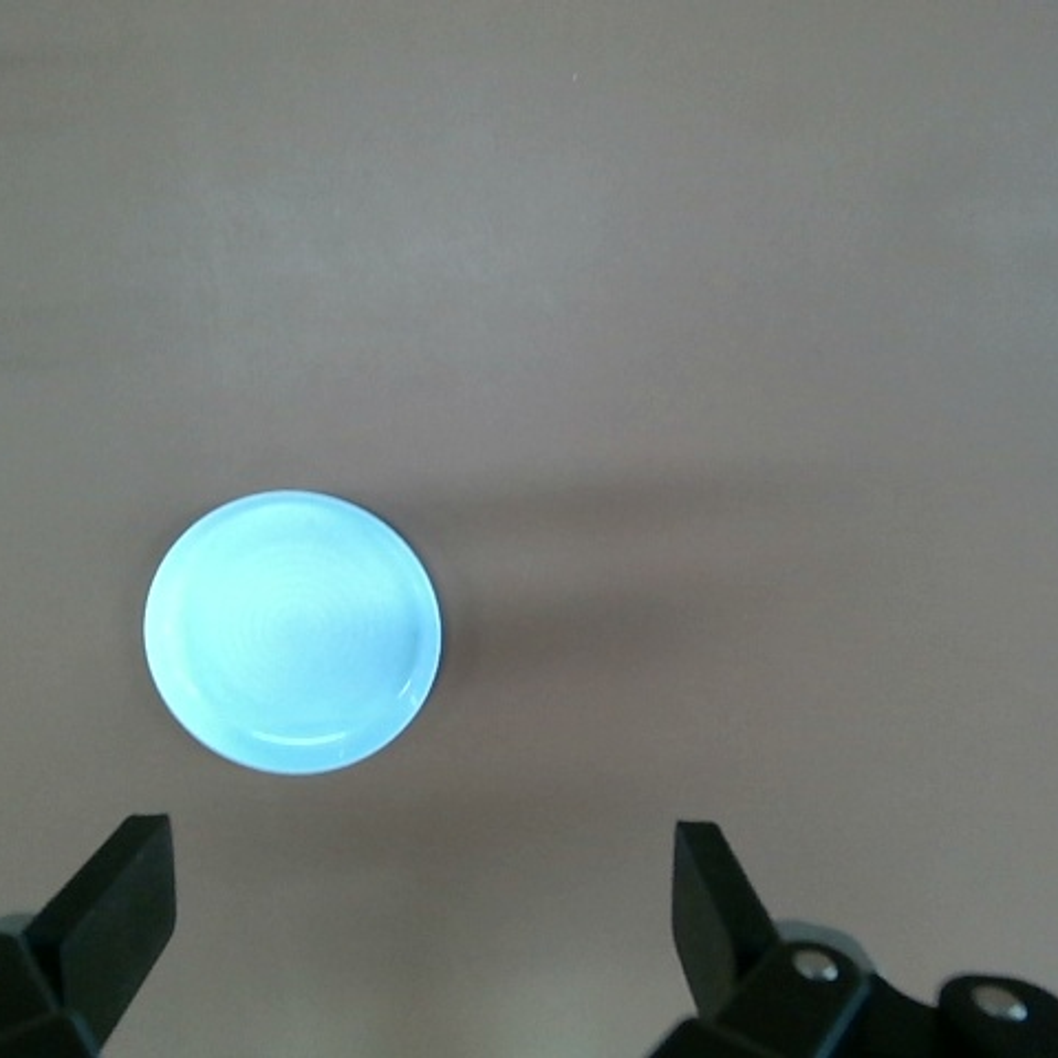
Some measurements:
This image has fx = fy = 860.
Question: depth from camera for the plate
No need to be exact.
Answer: approx. 55 centimeters

Question: In the real world, how wide is the plate? No need to be exact.
Answer: approx. 19 centimeters

